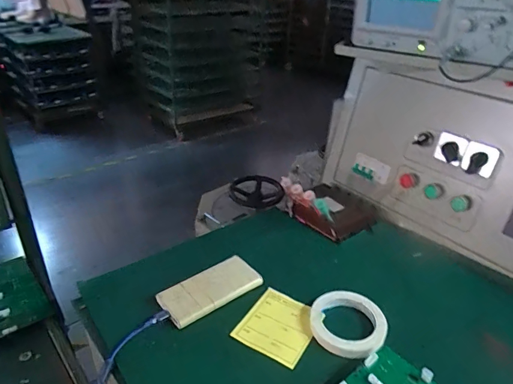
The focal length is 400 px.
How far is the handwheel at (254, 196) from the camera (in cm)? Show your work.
Opposite edges: (230, 185), (282, 199)
Actual size ≈ 16.7 cm
Size in pixels = √((282 - 230)² + (199 - 185)²) = 54 px
Depth = focal length × actual size / size in pixels = 400 × 16.7 / 54 = 123.7 cm
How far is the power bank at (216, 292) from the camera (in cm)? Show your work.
Opposite edges: (167, 312), (253, 269)
Actual size ≈ 14.8 cm
Size in pixels = √((253 - 167)² + (312 - 269)²) = 96 px
Depth = focal length × actual size / size in pixels = 400 × 14.8 / 96 = 61.7 cm
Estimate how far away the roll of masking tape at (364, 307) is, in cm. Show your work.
Opposite edges: (309, 323), (388, 323)
Actual size ≈ 11.0 cm
Size in pixels = 388 - 309 = 79 px
Depth = focal length × actual size / size in pixels = 400 × 11.0 / 79 = 55.7 cm
